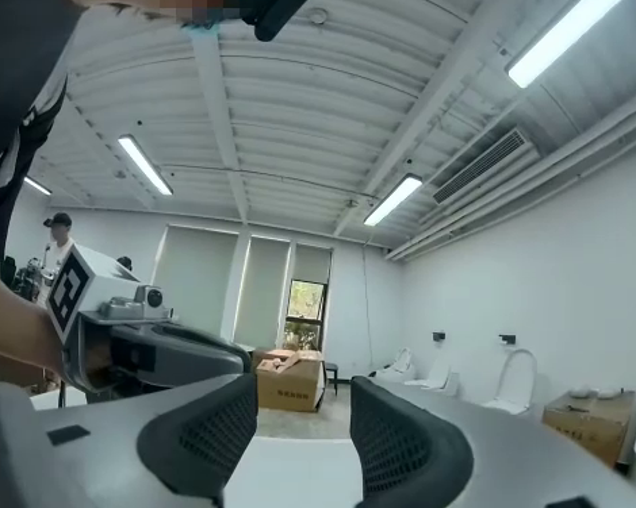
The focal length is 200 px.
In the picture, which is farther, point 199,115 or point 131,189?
point 131,189

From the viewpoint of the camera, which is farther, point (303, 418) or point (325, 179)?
point (325, 179)

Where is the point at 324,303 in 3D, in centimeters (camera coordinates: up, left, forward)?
(-101.6, -13.3, 412.7)

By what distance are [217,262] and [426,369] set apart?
4.595 metres

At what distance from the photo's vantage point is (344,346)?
12.405 ft

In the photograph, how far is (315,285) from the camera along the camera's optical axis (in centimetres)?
422.8

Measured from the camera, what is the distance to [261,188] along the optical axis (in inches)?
131.24

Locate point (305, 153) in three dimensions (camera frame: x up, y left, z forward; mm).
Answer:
(1294, 152, 2536)

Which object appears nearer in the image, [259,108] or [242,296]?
[259,108]

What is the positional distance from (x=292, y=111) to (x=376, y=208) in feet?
5.503

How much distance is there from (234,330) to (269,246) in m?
1.917

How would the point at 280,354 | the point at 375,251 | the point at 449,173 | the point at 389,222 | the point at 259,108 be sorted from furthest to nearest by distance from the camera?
the point at 375,251 > the point at 389,222 > the point at 280,354 > the point at 449,173 > the point at 259,108

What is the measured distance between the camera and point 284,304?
4.013 metres

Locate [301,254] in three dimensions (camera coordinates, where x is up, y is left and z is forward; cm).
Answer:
(-1.0, 36.1, 438.7)

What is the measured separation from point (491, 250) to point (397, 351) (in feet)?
8.896

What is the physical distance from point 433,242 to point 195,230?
4.907 m

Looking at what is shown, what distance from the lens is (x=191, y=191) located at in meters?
3.444

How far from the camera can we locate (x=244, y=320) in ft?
12.493

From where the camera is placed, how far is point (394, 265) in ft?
14.995

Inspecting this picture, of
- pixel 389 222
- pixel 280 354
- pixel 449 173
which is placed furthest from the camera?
pixel 389 222

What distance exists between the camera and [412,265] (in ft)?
14.092

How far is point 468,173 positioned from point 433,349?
277.6 centimetres

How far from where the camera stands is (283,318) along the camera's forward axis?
3.932 metres
